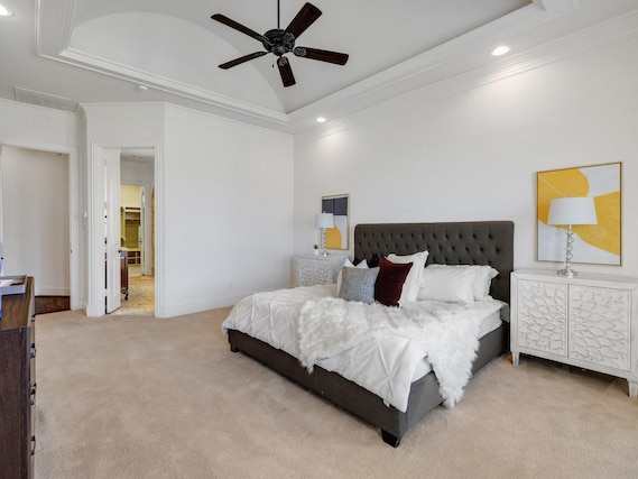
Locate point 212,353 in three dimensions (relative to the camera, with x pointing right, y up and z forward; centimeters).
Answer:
(-107, -114, 317)

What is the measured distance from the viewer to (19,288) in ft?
5.97

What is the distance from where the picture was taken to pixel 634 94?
9.17 ft

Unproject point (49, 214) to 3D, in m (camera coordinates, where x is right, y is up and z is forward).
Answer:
(-4.87, 0.45, 5.60)

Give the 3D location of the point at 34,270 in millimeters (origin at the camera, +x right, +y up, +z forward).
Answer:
(-5076, -560, 5506)

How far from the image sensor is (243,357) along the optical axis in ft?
10.2

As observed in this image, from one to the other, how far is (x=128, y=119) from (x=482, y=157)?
4.46 metres

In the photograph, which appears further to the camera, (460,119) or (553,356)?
(460,119)

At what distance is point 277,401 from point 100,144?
4.07m

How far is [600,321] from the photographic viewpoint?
2605 millimetres

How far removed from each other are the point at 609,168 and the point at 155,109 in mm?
5015

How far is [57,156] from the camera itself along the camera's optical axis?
5594 millimetres

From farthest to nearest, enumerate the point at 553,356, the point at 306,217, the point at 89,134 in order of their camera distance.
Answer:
the point at 306,217
the point at 89,134
the point at 553,356

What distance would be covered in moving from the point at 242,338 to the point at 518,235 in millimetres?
2925

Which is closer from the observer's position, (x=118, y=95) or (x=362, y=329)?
(x=362, y=329)

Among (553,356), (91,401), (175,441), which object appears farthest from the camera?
(553,356)

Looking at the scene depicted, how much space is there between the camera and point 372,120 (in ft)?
14.9

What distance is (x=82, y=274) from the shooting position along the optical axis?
15.2 ft

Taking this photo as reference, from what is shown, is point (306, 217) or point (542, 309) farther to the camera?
point (306, 217)

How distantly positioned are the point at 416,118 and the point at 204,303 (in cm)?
389

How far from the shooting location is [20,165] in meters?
5.40

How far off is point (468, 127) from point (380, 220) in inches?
59.5

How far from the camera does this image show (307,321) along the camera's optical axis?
2.46m
